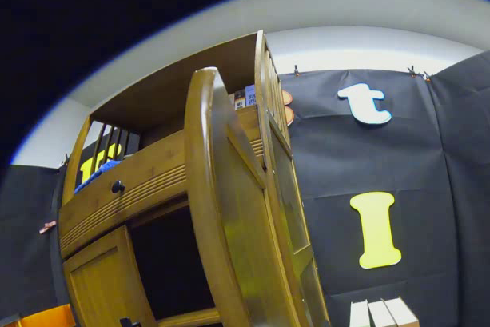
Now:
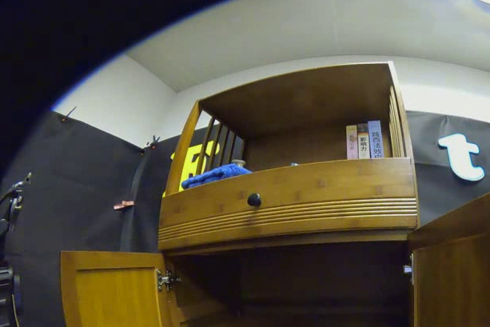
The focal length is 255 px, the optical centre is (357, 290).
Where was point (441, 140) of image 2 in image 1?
[341, 91]
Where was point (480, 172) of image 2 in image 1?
[386, 115]
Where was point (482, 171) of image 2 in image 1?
[388, 114]
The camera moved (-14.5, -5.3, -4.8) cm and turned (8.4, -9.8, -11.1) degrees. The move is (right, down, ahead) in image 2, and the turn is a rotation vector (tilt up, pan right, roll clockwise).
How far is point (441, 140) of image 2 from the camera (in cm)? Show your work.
Same point in image 1: (341, 91)
Lens distortion: too large to triangulate
Depth ~ 96.5 cm
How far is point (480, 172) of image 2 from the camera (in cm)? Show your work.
Same point in image 1: (386, 115)
Lens distortion: too large to triangulate
Depth ~ 97.2 cm
